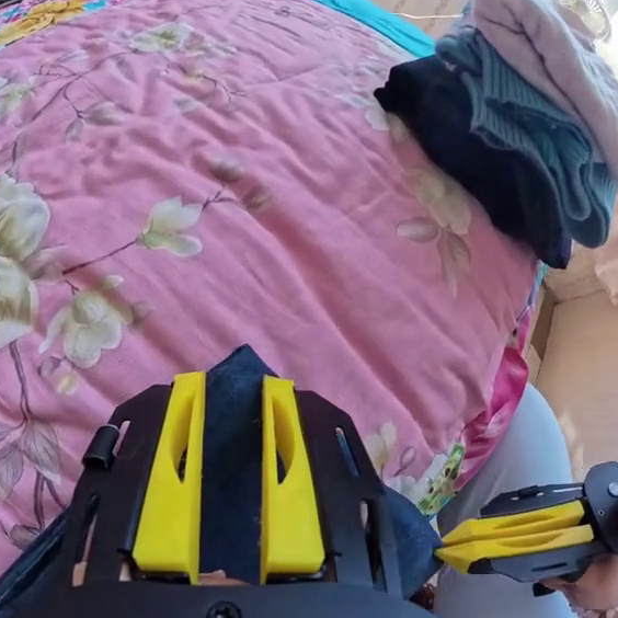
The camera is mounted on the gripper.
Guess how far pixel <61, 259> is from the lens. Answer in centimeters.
Roughly 19.4 centimeters from the viewpoint.
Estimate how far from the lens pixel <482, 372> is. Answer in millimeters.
I'd estimate 300 millimeters.
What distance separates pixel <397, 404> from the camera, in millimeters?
It's 245 millimeters away.
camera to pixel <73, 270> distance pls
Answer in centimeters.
Close to 19.4 centimeters.
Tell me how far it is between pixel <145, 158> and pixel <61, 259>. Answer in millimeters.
Straight line: 121 millimeters.
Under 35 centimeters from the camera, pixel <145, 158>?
yes
